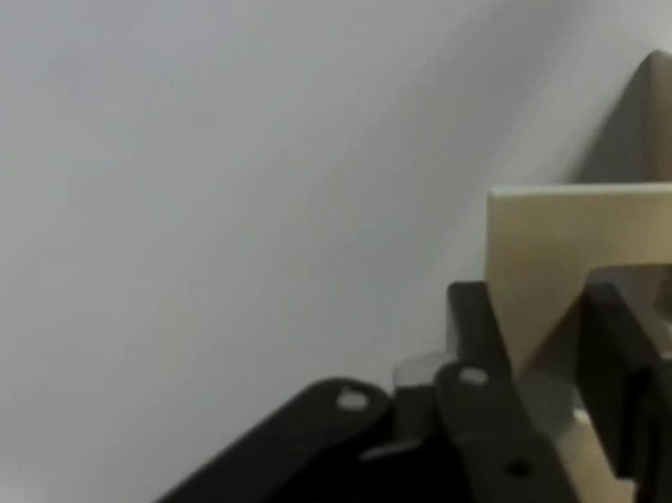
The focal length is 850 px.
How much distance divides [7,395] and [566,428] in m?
0.23

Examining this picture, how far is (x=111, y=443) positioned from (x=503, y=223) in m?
0.23

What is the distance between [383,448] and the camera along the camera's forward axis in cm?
11.8

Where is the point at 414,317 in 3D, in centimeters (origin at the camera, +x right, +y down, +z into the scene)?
(2.9, 2.4, 30.7)

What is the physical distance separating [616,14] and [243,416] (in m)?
0.20

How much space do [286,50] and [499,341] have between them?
15.7 cm

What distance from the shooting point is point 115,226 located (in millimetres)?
297

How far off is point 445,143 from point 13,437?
20.0 cm

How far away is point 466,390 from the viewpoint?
0.12 meters

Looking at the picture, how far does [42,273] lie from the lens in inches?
12.00

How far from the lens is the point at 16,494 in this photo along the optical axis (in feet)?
1.13

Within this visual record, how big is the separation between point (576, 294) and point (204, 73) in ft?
0.52

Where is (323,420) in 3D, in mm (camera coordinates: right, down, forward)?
(-2, 23, 116)

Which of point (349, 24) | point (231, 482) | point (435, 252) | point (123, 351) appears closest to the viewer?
point (231, 482)

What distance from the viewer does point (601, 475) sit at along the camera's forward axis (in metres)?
0.18

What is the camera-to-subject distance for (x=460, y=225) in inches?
11.50

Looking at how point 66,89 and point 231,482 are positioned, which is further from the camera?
point 66,89

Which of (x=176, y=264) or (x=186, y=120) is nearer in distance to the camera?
(x=186, y=120)

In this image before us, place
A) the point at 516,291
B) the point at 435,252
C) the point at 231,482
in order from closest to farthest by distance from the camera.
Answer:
the point at 231,482
the point at 516,291
the point at 435,252

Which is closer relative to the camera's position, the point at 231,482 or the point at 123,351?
the point at 231,482

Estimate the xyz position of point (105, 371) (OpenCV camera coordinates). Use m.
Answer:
(-0.085, 0.044, 0.321)

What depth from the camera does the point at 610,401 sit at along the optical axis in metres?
0.14

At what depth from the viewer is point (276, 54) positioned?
0.891ft
